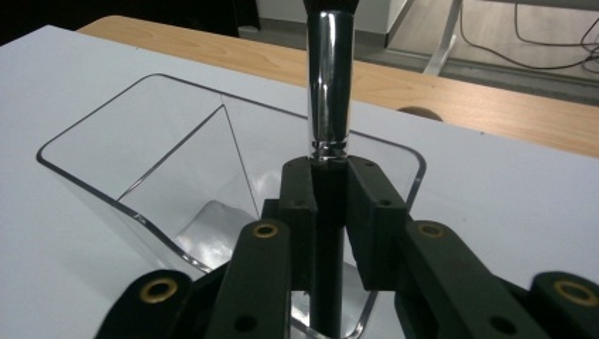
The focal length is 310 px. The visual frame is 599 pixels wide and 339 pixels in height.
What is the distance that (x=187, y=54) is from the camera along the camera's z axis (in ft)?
1.343

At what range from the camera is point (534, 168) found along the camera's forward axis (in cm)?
21.6

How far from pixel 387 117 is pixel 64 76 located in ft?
1.188

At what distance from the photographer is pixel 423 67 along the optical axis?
1.550 meters

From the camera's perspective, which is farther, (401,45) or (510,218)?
(401,45)

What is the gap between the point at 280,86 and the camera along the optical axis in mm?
309

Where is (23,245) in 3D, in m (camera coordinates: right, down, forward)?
(-0.186, 0.051, 0.205)

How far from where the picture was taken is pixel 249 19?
1.821 meters

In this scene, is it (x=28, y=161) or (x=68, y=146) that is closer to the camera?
(x=68, y=146)

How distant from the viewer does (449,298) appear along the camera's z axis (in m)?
0.052

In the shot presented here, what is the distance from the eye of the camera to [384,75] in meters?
0.343

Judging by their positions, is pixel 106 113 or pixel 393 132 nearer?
pixel 106 113

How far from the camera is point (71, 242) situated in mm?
204

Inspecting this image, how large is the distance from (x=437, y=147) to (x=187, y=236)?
193 mm

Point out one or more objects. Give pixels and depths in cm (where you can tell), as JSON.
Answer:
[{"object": "makeup brush", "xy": [329, 92], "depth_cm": 9.2}, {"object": "clear acrylic organizer", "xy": [177, 177]}]

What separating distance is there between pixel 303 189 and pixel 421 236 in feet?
0.104

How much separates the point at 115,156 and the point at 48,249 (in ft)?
0.394

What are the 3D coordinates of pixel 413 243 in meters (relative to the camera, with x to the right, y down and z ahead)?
(0.025, 0.017, 0.068)
